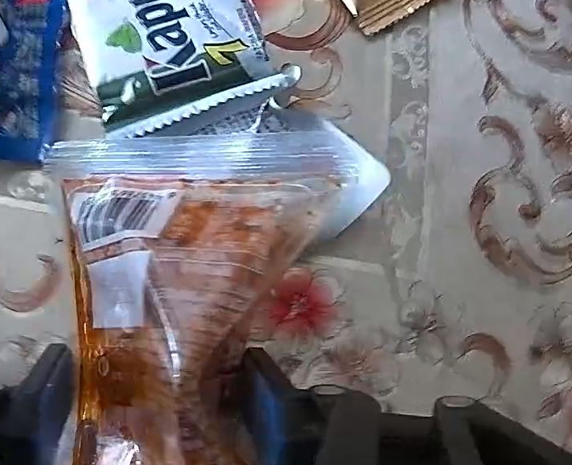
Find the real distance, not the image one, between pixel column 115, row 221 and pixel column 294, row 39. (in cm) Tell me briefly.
Close to 11.6 centimeters.
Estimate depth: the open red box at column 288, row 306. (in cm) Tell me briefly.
I don't see an open red box.
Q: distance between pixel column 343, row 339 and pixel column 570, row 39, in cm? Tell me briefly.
Estimated: 16.4 centimeters.
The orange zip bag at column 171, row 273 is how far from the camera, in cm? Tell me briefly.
It's about 12.2 centimeters away.
